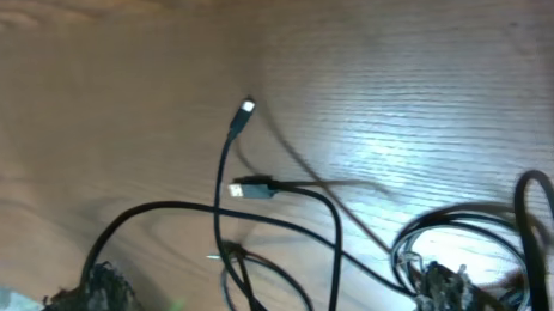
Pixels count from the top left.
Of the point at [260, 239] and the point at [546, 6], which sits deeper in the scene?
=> The point at [260, 239] lies farther out.
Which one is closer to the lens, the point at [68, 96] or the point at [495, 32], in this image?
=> Should be the point at [495, 32].
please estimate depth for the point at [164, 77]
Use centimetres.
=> 32.2 cm.
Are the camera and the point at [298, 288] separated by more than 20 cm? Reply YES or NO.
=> YES
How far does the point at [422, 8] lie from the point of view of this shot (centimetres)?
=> Looks like 21.9 cm.
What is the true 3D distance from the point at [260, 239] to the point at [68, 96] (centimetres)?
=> 24.4 cm or so.
